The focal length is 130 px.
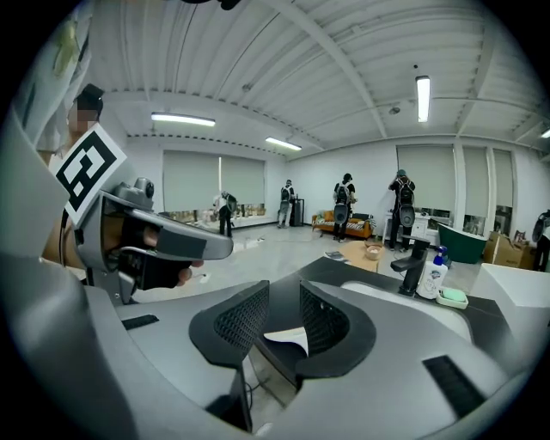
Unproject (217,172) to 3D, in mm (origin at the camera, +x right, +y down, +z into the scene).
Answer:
(-1986, -1440, 3702)

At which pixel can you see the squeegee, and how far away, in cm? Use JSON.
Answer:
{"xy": [288, 338], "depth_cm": 20.1}

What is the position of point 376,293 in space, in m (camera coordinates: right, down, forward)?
(0.322, 0.254, 0.342)

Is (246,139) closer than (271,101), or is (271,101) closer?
(271,101)

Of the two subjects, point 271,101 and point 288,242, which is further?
point 288,242

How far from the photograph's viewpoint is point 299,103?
1.90 meters

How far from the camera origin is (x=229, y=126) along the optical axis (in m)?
2.66

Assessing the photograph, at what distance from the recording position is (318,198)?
4.28 metres

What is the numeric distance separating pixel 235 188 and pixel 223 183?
1.437ft

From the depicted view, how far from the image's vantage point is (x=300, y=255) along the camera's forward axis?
7.676ft

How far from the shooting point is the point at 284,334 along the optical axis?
21.4cm

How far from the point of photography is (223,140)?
3.40m

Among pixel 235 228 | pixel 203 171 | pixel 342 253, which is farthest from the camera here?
pixel 235 228

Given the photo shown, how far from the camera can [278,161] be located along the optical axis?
487.5 centimetres

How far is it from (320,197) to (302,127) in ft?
7.30

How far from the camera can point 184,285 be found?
1290mm

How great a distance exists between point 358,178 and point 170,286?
4.07 meters

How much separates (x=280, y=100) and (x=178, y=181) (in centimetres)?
330.8
